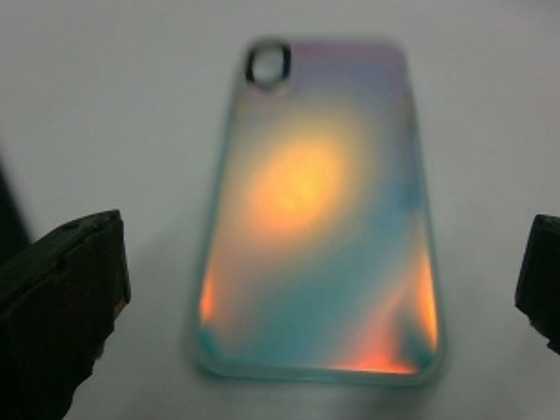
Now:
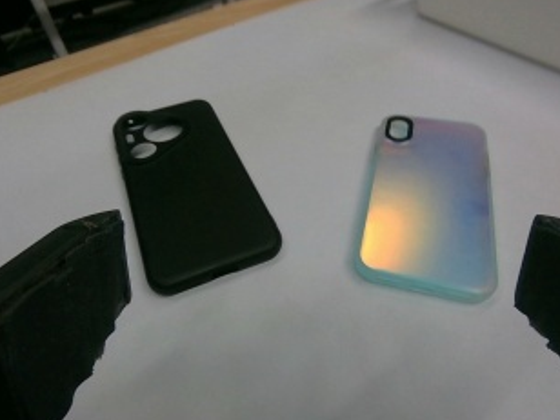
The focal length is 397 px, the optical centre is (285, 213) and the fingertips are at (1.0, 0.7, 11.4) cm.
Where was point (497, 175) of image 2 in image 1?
[428, 124]
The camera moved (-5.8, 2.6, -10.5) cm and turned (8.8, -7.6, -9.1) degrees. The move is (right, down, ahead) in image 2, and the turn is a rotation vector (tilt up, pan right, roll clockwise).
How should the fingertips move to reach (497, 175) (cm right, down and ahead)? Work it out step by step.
In image 1: (428, 124)
Lens distortion: small
With the camera's turn undone = (428, 124) rotated by (-8.8, 7.6, 9.1) degrees = (496, 212)
Parallax in y = 212 − 175 = 37 px
Pixels from centre = 212 − 213 = -1 px
Depth = (focal length × move down − pixels from centre × move ahead) / parallax = (397 × 2.6 − (-1) × (-10.5)) / 37 = (1032.2 − 10.5) / 37 = 1021.7 / 37 = 27.6 cm
Right of the camera ≈ 14.9 cm
Down from the camera ≈ -2.7 cm
From the fingertips = (right, down, depth) − fingertips = (14.9, -2.7, 27.6) − (1.0, 0.7, 11.4) = (13.9, -3.4, 16.2) cm
Between the fingers? no
